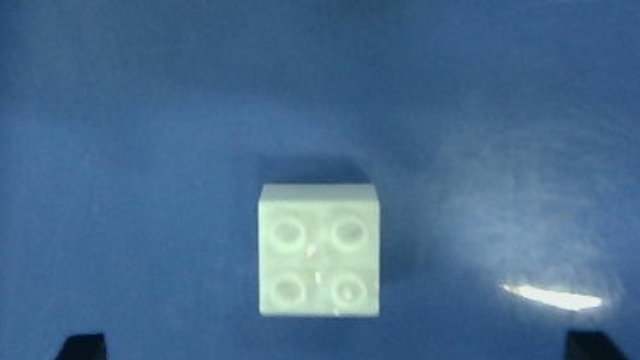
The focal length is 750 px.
Question: need width of the white block
In inches, please.
Answer: Approx. 1.2 inches

Question: Quick one: depth of the white block (inches)?
Answer: Approx. 7.6 inches

